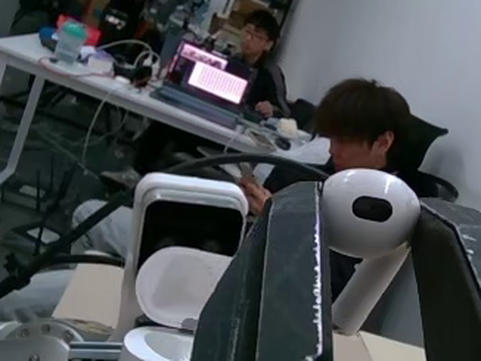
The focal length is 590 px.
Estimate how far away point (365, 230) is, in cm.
9.6
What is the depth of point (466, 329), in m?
0.070
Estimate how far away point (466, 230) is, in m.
0.079
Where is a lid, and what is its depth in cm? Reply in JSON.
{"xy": [179, 277], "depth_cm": 22.9}
